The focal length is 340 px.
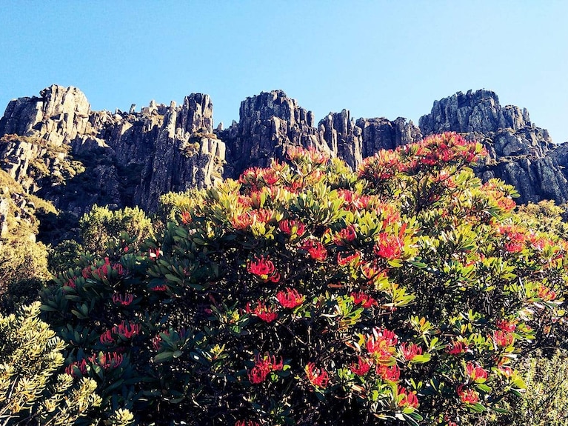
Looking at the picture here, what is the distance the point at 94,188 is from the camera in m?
60.6

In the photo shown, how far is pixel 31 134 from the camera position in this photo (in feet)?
213

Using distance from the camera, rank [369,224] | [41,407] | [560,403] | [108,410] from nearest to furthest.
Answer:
[41,407] → [108,410] → [369,224] → [560,403]

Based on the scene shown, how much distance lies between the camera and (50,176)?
59366mm

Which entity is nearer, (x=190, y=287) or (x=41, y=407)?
(x=41, y=407)

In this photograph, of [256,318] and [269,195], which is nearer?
[256,318]

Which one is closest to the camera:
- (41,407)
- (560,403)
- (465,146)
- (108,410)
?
(41,407)

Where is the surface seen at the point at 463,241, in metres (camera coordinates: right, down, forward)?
(2.88, 0.45, 5.57)

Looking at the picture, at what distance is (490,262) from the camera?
232 inches

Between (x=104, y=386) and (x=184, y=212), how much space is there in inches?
115

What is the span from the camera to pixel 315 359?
444 cm

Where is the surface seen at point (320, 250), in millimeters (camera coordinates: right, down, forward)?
(491, 503, 4678)

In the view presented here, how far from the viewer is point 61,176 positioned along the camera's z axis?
59.9 m

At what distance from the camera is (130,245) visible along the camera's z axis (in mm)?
7624

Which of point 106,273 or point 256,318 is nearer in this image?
point 256,318

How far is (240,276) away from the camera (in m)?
5.02

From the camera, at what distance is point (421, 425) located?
461 cm

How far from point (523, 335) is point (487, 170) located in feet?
212

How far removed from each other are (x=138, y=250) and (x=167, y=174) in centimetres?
5839

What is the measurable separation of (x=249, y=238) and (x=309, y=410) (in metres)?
2.38

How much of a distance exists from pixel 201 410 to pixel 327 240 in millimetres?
2879

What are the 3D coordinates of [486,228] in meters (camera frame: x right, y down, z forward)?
(4.36, 0.34, 7.48)

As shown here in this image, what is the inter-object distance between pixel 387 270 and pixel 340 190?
7.24ft
